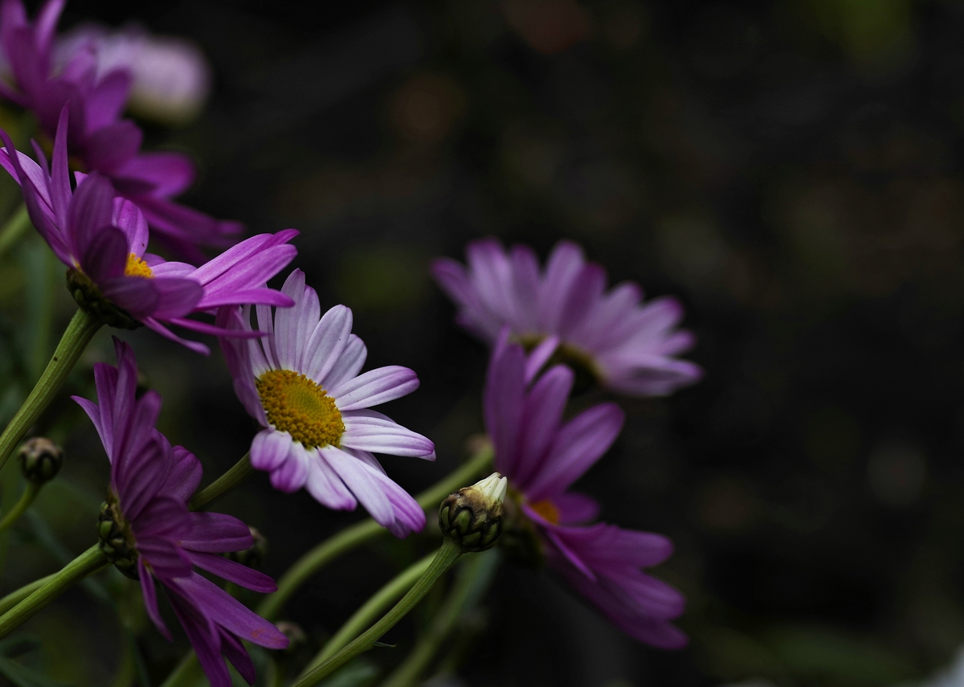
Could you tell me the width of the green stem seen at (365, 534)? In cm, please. 0.4
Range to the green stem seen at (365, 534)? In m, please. 0.210
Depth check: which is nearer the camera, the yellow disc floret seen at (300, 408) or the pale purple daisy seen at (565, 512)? yellow disc floret
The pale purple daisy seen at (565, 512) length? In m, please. 0.059
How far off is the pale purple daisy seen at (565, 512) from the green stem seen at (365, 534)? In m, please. 0.037
